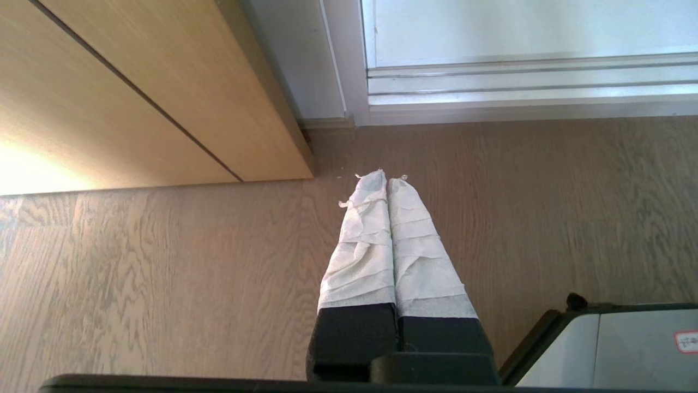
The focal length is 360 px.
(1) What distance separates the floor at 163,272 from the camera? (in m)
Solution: 0.758
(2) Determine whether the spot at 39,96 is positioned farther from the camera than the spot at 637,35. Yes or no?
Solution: no
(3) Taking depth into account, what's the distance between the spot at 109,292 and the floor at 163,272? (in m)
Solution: 0.125
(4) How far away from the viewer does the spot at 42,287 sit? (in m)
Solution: 0.774
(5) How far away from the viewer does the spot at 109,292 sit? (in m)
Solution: 0.757
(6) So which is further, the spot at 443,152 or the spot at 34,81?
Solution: spot at 443,152
